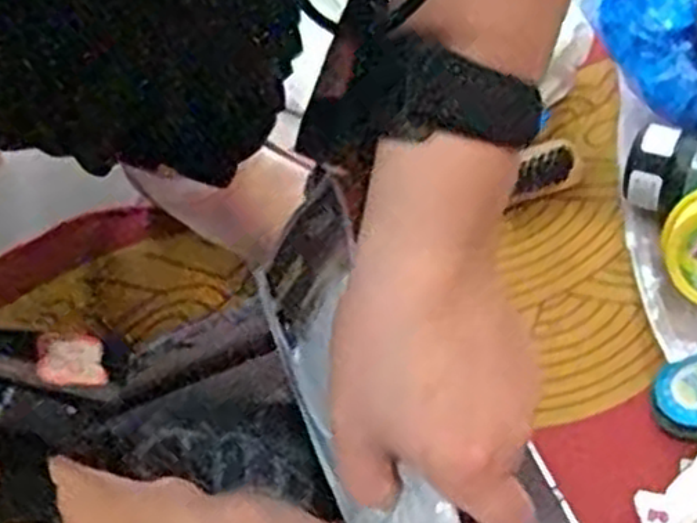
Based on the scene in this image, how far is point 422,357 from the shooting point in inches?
13.02

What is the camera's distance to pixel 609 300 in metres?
0.575

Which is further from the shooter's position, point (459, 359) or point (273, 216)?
point (273, 216)

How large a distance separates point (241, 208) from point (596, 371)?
24.1 centimetres

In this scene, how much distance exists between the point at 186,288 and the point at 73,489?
289 mm

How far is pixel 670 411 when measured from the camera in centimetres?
52.0

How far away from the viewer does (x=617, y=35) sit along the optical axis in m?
0.596

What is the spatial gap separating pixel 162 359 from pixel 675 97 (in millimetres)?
358

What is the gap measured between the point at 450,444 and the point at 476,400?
19 millimetres

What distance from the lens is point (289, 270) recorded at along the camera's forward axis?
1.507 ft

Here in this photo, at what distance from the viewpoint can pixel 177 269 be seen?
2.087 ft

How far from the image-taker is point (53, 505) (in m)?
0.343

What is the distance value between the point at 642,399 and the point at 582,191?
0.158m

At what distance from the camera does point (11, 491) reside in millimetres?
339

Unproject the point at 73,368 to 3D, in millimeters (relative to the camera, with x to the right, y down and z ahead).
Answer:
(-102, 41, 366)

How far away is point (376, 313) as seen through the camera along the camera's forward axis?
34.1 cm

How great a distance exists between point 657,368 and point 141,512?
1.037 ft

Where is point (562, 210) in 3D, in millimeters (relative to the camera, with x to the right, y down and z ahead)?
(147, -35, 616)

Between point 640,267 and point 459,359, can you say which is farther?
point 640,267

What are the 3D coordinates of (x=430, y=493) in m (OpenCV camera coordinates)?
(0.032, 0.089, 0.349)
